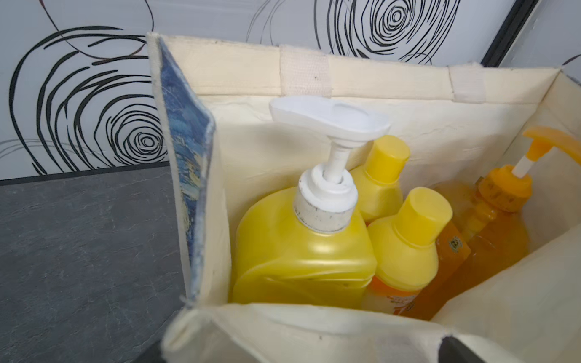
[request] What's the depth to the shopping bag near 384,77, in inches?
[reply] 9.0in
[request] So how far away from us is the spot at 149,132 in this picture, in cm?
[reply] 50.8cm
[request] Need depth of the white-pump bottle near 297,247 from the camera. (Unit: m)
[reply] 0.161m
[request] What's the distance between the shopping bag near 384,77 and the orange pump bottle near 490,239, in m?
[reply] 0.163m
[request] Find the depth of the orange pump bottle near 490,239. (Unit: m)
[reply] 0.241m
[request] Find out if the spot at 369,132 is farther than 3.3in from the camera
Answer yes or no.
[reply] yes
